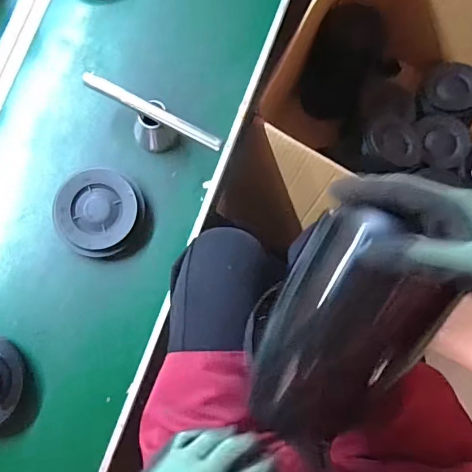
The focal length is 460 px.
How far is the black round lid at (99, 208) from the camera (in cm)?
61.3
